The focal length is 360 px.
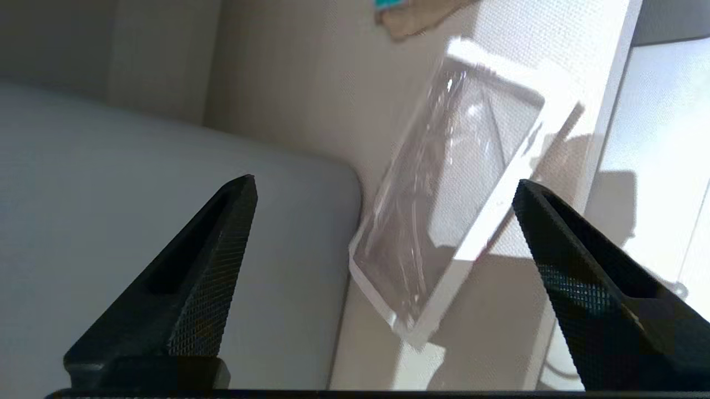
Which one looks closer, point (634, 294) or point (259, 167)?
point (634, 294)

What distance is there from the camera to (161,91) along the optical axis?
1.535 ft

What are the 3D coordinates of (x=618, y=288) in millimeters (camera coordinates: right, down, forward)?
(62, 20, 85)

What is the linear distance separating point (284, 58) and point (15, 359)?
33.5 centimetres

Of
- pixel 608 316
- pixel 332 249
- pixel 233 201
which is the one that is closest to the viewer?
pixel 608 316

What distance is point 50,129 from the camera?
5.81 inches

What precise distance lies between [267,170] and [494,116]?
13.4 centimetres

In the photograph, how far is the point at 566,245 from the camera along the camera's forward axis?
0.093 m

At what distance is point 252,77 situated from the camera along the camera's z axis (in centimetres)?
43.3

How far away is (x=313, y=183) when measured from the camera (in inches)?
9.47

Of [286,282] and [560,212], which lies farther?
[286,282]

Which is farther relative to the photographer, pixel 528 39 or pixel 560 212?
pixel 528 39

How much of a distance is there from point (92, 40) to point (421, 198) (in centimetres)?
43.4

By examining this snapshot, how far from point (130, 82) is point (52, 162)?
36.6 centimetres

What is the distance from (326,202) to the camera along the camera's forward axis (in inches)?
9.85

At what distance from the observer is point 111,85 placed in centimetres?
43.3

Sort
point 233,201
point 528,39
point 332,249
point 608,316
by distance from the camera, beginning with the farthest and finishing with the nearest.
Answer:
point 332,249 > point 528,39 > point 233,201 > point 608,316

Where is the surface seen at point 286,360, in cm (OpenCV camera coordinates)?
(-4.7, 10.1, 23.2)

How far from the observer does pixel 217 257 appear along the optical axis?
0.290 ft

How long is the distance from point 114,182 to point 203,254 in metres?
0.106

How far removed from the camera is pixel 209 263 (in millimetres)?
85

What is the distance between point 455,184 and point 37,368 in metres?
0.216

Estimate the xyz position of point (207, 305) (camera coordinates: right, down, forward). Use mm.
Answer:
(-35, 23, 82)
